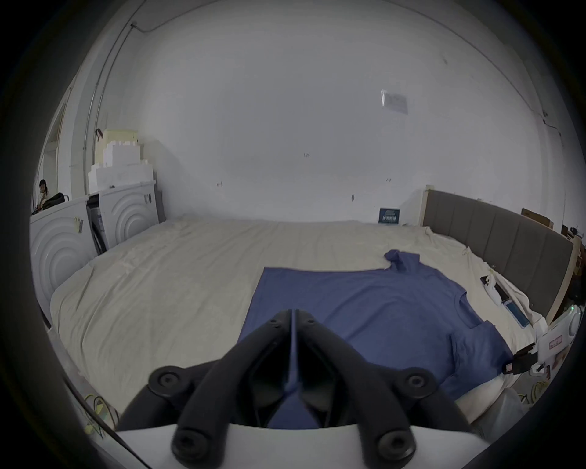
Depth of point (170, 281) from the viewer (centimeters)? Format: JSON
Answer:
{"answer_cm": 44.8}
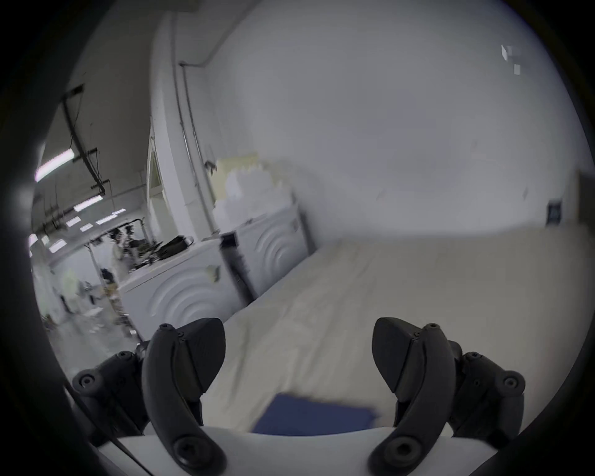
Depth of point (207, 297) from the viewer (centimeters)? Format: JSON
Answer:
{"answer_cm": 75.0}
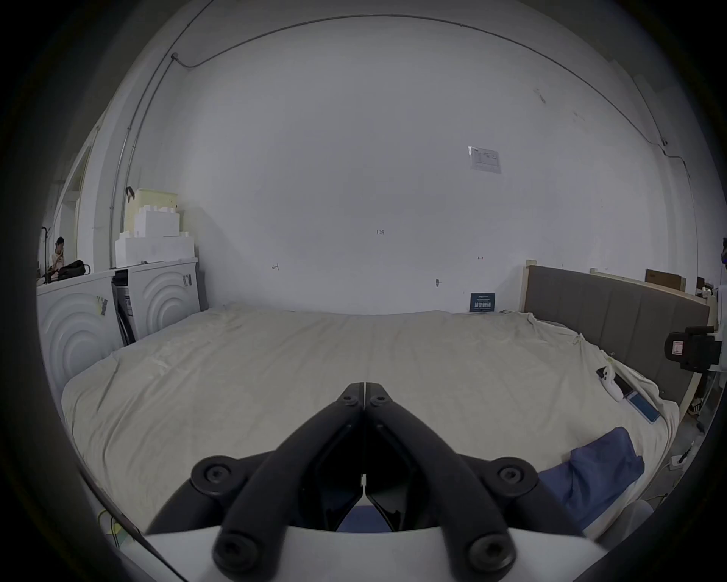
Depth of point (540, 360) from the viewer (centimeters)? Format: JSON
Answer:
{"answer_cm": 54.1}
